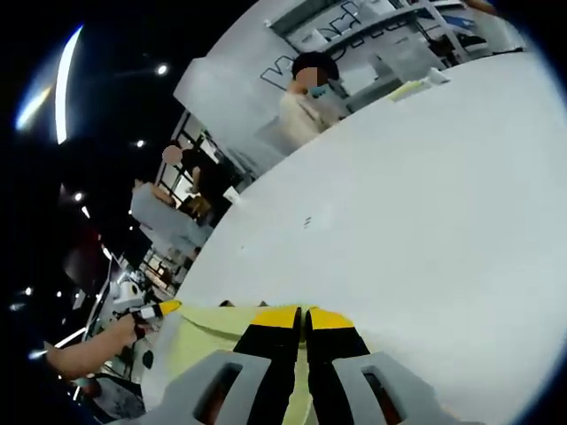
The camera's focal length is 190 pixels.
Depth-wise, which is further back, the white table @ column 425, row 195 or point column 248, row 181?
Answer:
Point column 248, row 181 is further away.
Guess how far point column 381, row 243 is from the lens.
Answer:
Around 19.3 cm.
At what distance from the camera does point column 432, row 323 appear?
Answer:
Depth: 9.7 cm.
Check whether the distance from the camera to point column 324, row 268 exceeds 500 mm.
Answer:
no
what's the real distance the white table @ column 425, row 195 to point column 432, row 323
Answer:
Around 14.9 cm.
